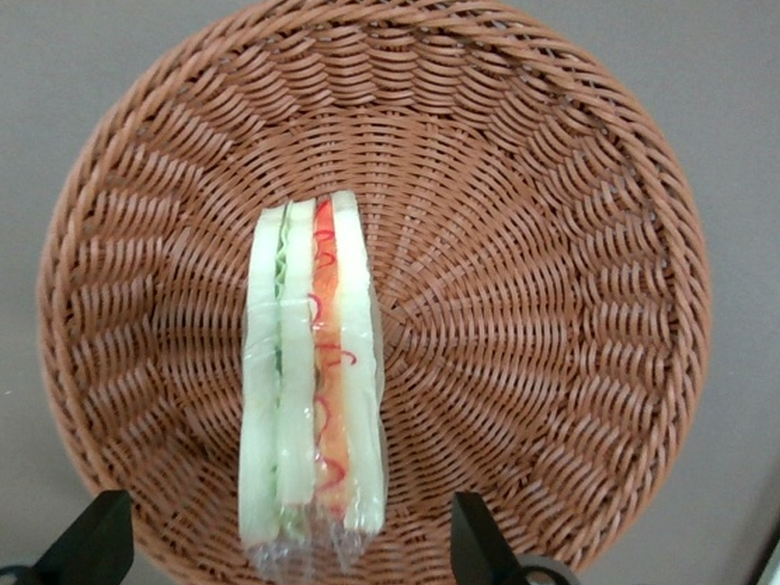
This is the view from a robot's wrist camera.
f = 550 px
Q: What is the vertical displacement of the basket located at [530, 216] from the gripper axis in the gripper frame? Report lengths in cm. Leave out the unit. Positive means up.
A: 8.7
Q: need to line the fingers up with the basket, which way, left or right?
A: right
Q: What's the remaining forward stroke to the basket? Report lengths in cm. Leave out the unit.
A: 11.8
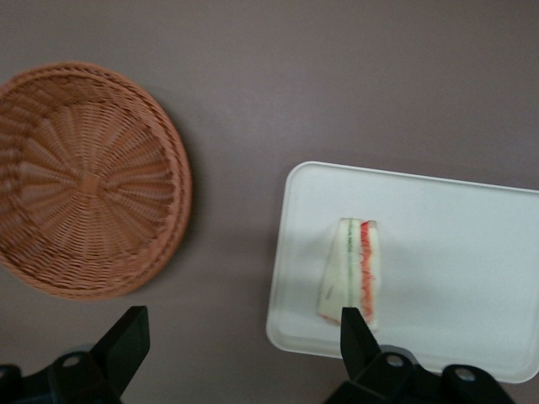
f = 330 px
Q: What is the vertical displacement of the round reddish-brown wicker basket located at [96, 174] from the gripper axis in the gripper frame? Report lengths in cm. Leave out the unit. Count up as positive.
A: 4.9
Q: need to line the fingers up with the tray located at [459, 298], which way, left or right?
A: right
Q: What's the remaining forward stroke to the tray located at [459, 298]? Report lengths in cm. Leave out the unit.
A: 26.3
